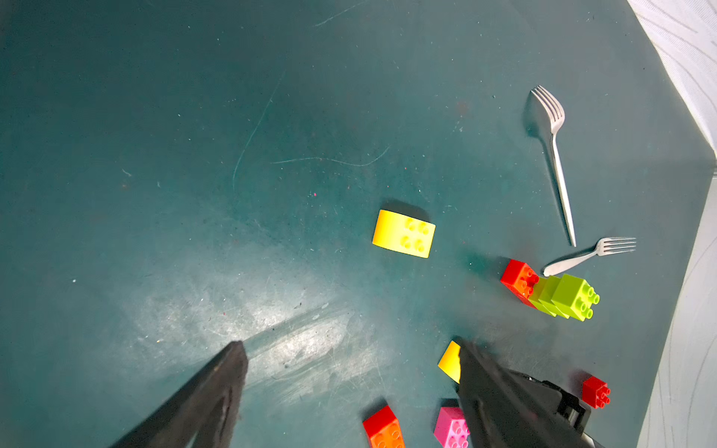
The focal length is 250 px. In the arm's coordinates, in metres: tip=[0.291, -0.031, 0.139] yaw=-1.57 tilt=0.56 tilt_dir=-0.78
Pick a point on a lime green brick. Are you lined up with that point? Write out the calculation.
Lime green brick: pixel (573, 299)
Spot straight below the gripper: (293, 267)
Error right in the image ≈ 0.265 m
Error up in the image ≈ -0.041 m
Image right, in the arm's axes = (cos(yaw), sin(yaw)) = (cos(-1.57), sin(-1.57)) = (0.001, -1.000)
Image up, in the arm's axes = (-sin(yaw), cos(yaw)) = (1.000, 0.001)
Move = error right * image right + error up * image up = 0.265 * (0.001, -1.000) + (-0.041) * (1.000, 0.001) = (-0.041, -0.265) m
Target = tip + move = (0.291, -0.031) + (-0.041, -0.265) = (0.250, -0.296) m
Distance to move = sqrt((-0.041)^2 + (-0.265)^2) = 0.268 m
Lined up (within 0.02 m)? 0.268 >= 0.02, so no
